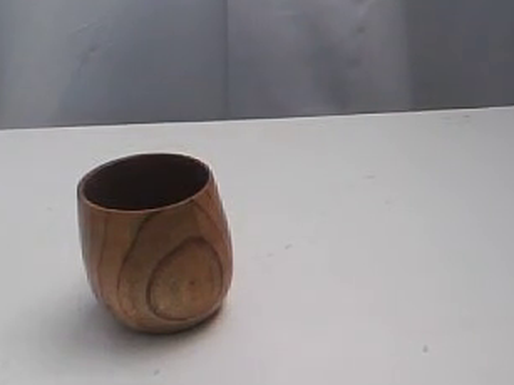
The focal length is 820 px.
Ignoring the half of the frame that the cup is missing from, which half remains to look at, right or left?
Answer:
left
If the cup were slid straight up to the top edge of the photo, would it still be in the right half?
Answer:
no
